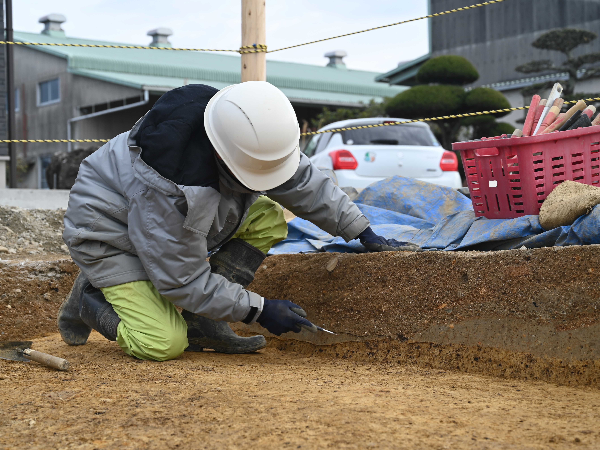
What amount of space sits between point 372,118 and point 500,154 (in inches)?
211

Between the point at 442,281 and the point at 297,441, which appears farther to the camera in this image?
the point at 442,281

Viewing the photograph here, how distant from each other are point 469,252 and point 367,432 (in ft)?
3.75

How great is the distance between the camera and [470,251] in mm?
2467

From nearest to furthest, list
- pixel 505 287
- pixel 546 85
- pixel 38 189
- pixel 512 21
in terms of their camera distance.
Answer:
pixel 505 287, pixel 38 189, pixel 546 85, pixel 512 21

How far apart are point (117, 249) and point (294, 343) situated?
3.12ft

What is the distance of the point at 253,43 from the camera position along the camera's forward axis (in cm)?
349

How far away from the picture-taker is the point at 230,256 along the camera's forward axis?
2.57 metres

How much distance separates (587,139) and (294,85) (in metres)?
13.9

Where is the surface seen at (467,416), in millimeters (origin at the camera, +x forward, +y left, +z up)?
(1562, -446, -509)

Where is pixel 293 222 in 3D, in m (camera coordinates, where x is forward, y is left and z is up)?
(3.46, 0.04, 0.02)

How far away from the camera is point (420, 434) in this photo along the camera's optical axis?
142 centimetres

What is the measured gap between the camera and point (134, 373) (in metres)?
2.04

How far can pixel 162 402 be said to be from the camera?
167 centimetres

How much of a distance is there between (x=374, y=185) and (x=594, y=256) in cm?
171

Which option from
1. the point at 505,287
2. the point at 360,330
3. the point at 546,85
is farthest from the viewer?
the point at 546,85

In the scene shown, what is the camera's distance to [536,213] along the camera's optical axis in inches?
97.1

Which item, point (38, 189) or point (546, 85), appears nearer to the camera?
point (38, 189)

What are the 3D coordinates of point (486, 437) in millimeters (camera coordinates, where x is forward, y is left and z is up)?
(1408, -445, -508)

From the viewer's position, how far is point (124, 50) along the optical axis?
16.9m

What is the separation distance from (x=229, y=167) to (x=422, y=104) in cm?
963

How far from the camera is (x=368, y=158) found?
6441 mm
